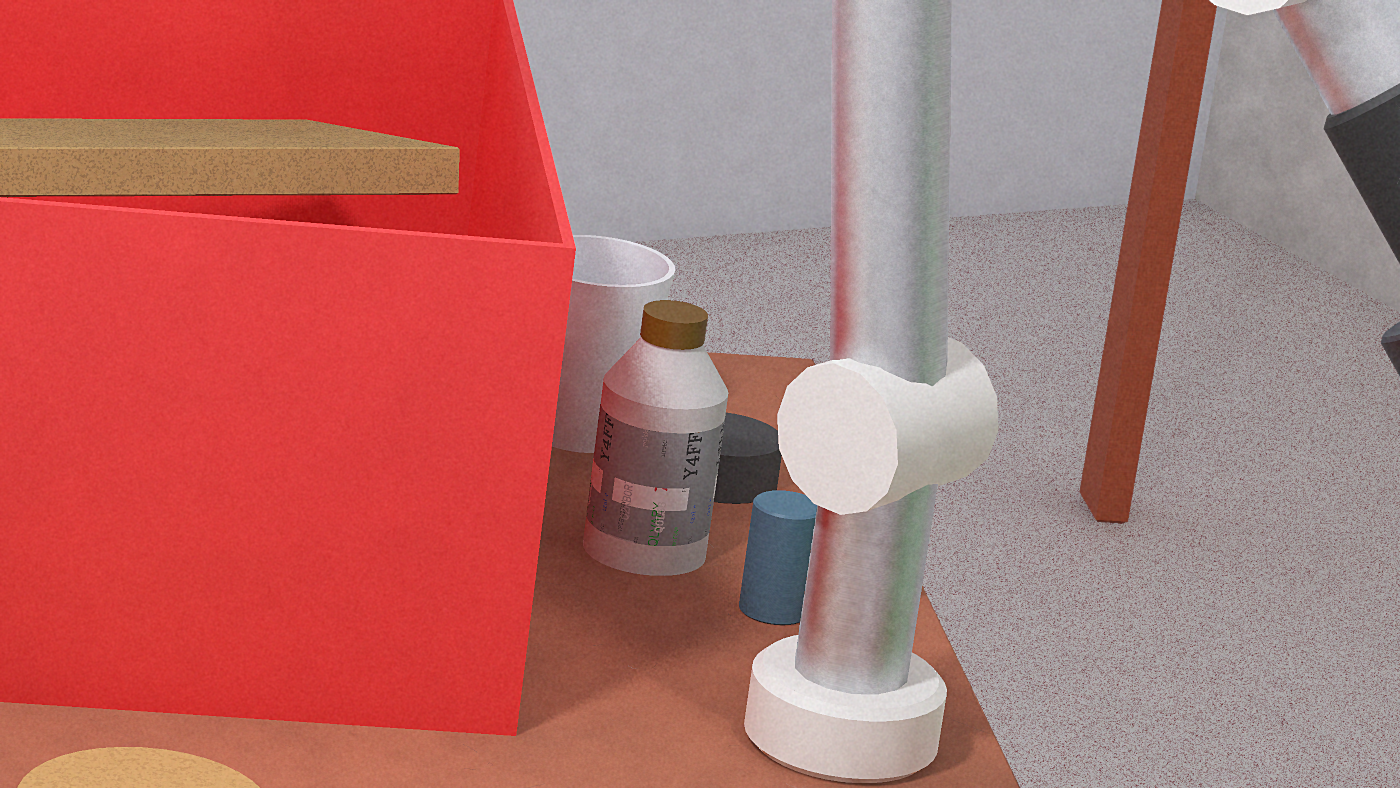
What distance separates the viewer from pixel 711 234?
204.41 inches

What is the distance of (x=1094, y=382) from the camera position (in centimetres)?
489.4

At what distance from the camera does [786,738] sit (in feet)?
6.267

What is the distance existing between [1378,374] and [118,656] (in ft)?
10.865

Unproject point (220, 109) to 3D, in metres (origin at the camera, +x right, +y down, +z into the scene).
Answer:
(-0.235, -0.139, 2.210)

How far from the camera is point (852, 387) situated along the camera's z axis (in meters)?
1.858

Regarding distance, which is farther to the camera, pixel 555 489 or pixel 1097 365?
pixel 1097 365

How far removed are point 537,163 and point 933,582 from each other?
2390mm

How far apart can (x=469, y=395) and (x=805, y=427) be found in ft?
0.464

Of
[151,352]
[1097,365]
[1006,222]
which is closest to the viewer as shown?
[151,352]

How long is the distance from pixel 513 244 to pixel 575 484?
369 mm

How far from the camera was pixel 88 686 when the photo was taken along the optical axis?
188.3cm

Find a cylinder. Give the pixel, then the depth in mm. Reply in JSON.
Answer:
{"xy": [777, 557], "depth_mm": 2045}

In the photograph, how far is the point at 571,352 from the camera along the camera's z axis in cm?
220.2

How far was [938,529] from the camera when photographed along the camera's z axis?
4441 mm

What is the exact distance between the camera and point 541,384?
6.091ft

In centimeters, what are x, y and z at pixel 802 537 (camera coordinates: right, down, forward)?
(4.6, 6.5, 204.4)

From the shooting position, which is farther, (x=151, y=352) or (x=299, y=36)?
(x=299, y=36)
